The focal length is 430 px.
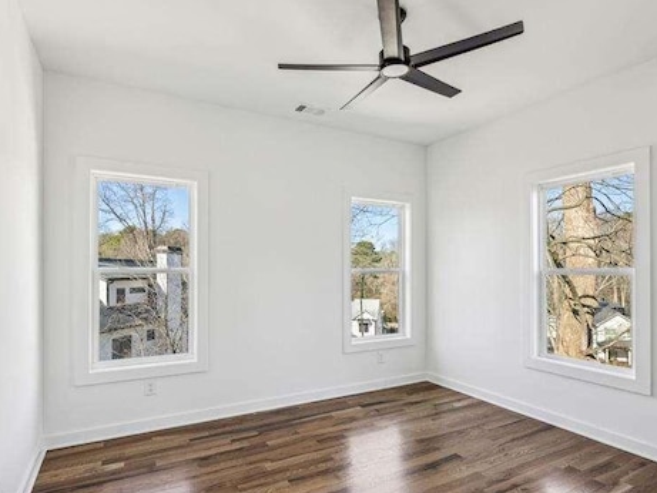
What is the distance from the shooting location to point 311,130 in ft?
14.1

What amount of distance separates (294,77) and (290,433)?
9.04 feet

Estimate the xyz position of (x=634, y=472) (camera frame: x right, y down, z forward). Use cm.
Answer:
(196, 144, 272)

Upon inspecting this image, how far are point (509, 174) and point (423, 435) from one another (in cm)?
243

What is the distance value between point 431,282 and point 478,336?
0.85 meters

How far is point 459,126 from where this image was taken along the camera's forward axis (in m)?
4.36

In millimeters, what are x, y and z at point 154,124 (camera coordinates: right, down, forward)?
(-1412, -988, 3566)

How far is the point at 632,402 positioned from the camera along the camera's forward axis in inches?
121

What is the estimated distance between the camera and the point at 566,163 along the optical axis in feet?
11.6

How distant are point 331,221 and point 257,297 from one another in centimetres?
107

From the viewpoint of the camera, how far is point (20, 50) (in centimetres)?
248

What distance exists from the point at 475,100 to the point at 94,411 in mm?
3942

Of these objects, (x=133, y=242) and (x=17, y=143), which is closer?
(x=17, y=143)

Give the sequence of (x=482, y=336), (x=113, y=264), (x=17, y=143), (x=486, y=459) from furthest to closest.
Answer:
(x=482, y=336) > (x=113, y=264) > (x=486, y=459) > (x=17, y=143)

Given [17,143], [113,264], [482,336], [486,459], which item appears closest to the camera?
[17,143]

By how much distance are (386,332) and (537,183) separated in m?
2.17

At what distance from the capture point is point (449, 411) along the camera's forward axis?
12.8ft

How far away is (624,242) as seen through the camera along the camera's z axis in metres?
3.24

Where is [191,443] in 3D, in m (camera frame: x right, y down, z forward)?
(-1.01, 1.46, 3.19)

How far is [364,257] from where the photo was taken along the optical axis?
185 inches

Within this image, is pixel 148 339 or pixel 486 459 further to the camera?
pixel 148 339

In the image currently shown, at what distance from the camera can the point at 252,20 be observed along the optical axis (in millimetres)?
2576

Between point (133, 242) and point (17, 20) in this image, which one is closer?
point (17, 20)
